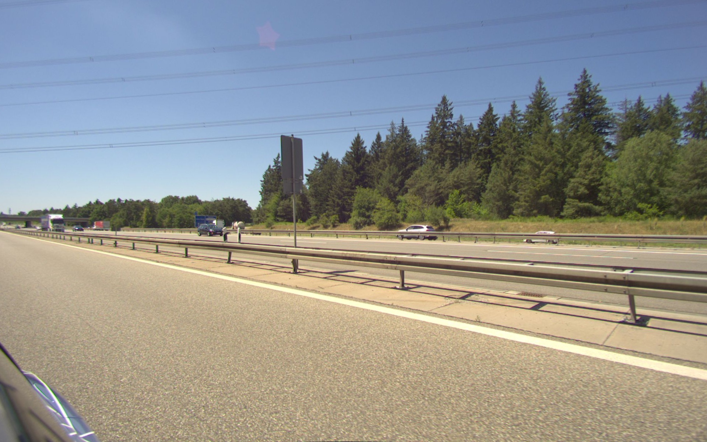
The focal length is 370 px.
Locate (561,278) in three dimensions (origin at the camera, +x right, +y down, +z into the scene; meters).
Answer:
(3.28, 0.88, 5.64)

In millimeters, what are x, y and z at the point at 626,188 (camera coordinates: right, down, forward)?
(43316, -4715, 57213)

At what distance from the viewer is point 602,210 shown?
61655mm

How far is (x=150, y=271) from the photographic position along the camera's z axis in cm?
1196

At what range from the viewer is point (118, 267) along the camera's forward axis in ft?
43.1

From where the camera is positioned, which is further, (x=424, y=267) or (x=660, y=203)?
(x=660, y=203)

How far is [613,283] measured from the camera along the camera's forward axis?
526 cm

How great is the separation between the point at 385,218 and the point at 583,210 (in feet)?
115

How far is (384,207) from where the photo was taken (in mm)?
77756

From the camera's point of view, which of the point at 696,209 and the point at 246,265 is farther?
the point at 696,209

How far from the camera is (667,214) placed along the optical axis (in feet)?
176

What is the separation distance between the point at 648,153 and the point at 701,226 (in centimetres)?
1930

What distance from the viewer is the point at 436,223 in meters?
68.1

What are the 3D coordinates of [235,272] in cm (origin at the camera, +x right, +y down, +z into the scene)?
(-341, 155, 1117)

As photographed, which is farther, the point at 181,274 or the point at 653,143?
the point at 653,143

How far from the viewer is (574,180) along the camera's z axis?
214 ft

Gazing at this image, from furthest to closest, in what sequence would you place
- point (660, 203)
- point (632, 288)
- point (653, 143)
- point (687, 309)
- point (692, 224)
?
point (653, 143)
point (660, 203)
point (692, 224)
point (687, 309)
point (632, 288)

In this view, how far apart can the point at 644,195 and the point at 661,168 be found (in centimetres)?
773

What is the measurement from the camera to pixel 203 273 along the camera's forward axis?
11.2 meters

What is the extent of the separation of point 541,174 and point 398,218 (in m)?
27.8

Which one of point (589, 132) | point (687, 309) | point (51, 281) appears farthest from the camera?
point (589, 132)

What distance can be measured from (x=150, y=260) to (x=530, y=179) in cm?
7091

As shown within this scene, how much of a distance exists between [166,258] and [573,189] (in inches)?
2676
